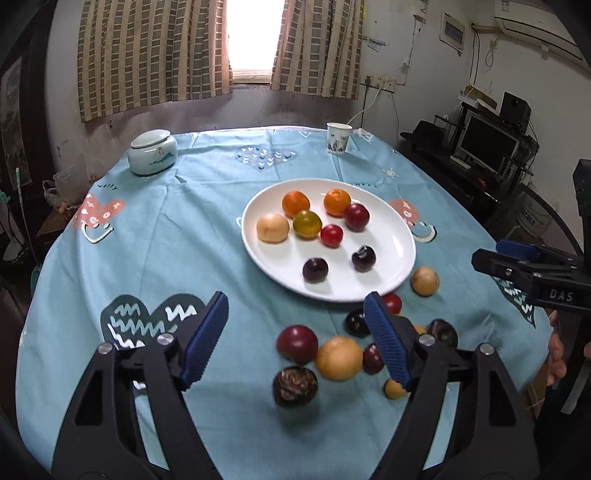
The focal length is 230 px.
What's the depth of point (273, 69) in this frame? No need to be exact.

~85 centimetres

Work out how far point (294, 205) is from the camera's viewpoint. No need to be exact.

~34 centimetres

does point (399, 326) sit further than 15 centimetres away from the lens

No

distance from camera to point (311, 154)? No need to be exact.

~59 centimetres

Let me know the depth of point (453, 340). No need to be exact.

~20 centimetres

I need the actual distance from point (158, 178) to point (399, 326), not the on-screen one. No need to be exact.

~53 centimetres

